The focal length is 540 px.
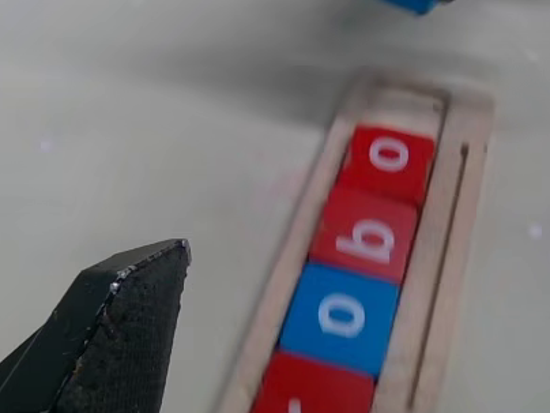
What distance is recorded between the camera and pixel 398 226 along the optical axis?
174mm

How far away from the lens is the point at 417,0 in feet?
0.567

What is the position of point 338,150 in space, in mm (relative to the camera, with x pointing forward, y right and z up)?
(199, 24, 21)

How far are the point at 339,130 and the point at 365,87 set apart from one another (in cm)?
2.6

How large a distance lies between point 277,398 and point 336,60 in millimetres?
143

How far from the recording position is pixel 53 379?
6.2cm

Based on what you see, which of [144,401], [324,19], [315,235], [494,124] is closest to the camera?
[144,401]

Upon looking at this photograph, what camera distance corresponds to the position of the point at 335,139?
0.202 metres

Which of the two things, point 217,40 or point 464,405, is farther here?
point 217,40

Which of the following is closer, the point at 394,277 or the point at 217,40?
the point at 394,277

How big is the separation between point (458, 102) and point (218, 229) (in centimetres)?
10.8

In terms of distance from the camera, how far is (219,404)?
15.1 centimetres

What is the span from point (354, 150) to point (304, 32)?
7.5cm

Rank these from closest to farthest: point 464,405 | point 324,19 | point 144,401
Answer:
point 144,401 < point 464,405 < point 324,19

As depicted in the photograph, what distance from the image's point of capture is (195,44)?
0.232 m

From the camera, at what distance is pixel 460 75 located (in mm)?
223

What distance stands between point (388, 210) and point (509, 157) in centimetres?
6.0

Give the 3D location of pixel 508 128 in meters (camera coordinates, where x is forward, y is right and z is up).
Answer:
(0.207, 0.093, 0.031)

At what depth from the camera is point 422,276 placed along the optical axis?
16.9 centimetres

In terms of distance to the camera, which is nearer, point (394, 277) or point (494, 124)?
point (394, 277)

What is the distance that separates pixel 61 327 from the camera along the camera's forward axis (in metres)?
0.069

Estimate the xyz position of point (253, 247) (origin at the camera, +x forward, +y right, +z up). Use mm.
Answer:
(179, -7, -14)

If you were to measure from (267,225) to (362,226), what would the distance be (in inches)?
1.28
